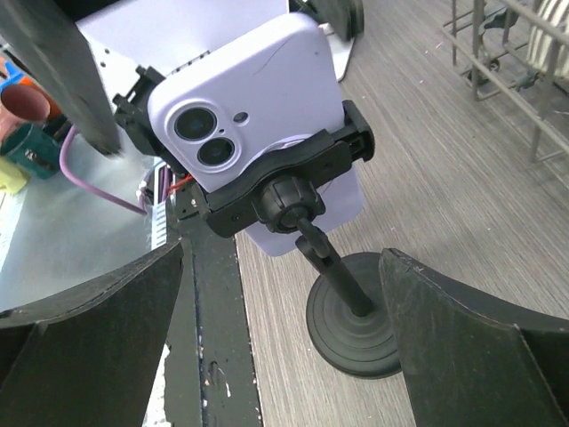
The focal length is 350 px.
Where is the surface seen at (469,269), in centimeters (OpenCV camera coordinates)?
(16.0, 4.8, 30.0)

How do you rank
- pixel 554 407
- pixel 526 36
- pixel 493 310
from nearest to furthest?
pixel 554 407, pixel 493 310, pixel 526 36

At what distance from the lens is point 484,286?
28.8 cm

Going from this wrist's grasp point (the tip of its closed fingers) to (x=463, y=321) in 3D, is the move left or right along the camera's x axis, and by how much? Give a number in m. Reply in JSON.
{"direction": "right", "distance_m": 0.043}

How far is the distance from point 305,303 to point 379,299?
76 millimetres

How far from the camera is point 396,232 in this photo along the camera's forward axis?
0.346m

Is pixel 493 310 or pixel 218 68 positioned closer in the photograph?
pixel 493 310

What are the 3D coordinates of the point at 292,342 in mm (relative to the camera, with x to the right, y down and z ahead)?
(6, 123, 333)

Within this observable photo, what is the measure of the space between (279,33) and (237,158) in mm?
52

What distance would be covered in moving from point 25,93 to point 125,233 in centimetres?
45.7

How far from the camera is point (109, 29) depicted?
0.650 m

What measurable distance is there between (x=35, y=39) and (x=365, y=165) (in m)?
0.344

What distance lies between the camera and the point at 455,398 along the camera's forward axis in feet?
0.270

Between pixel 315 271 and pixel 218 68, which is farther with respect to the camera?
pixel 315 271

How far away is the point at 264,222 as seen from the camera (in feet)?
0.511

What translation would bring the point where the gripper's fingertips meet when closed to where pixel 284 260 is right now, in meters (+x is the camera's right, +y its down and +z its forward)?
(0.001, 0.034, 0.234)

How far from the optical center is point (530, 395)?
0.061 metres

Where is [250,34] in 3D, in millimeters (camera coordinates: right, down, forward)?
(-13, -64, 124)

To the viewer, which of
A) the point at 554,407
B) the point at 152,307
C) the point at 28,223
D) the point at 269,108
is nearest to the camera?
the point at 554,407

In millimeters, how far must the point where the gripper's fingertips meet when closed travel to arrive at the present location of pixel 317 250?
29

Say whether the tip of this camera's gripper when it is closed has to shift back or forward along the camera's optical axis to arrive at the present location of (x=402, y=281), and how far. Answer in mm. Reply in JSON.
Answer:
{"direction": "back", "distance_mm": 30}

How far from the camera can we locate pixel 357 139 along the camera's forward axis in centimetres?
15.7

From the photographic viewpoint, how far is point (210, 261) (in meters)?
0.423

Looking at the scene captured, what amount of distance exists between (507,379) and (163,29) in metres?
0.767

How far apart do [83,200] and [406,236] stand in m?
0.566

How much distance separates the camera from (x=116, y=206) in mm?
570

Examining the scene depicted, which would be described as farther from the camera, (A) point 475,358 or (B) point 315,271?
(B) point 315,271
